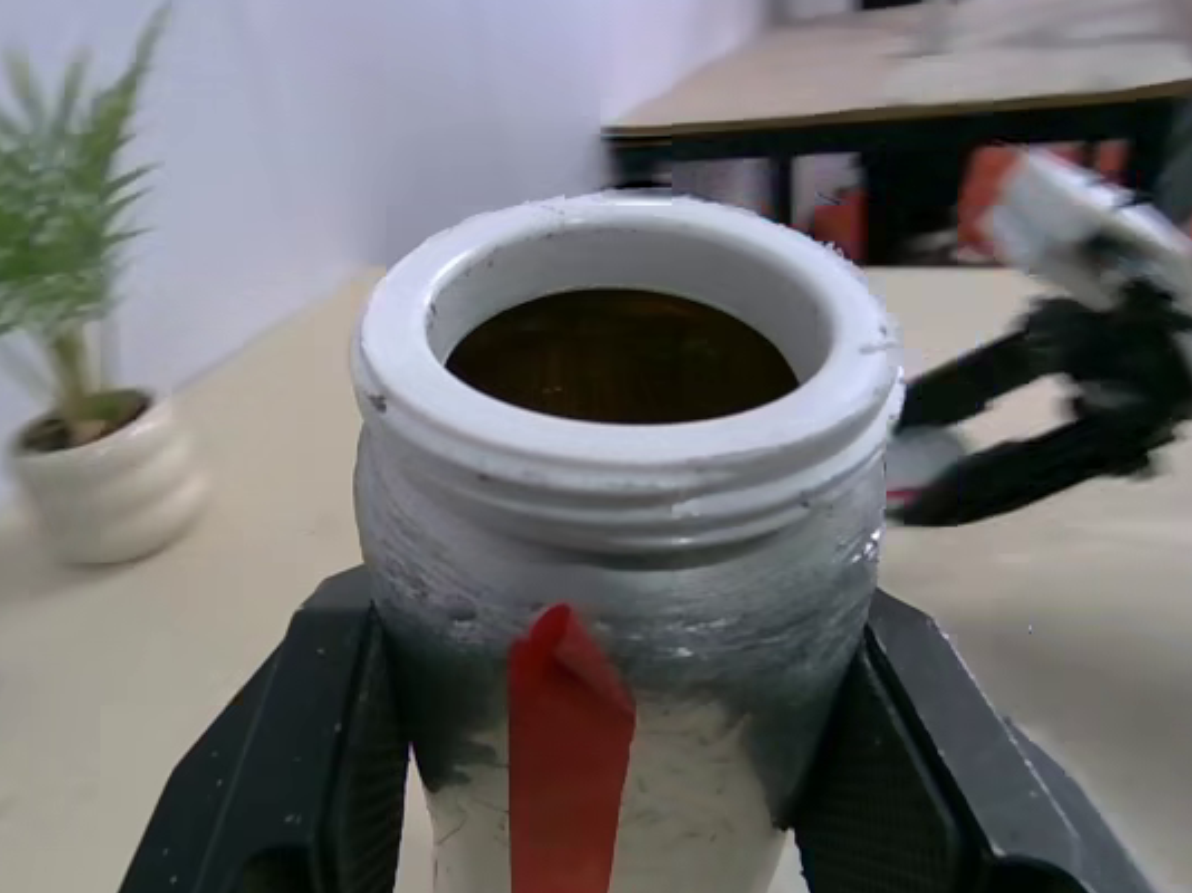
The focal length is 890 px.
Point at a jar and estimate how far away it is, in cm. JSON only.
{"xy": [675, 577], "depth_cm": 5.8}
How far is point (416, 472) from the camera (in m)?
0.06
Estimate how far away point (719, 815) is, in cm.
7.4
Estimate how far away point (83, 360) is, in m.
0.48
